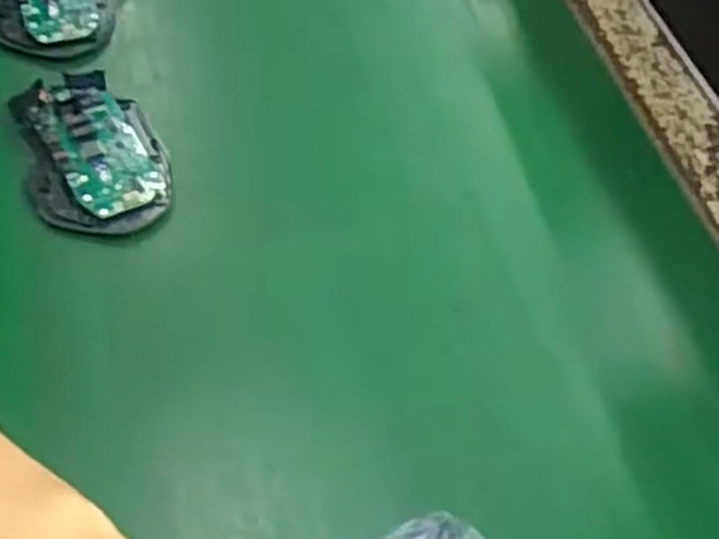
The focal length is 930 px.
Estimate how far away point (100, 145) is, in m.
0.508
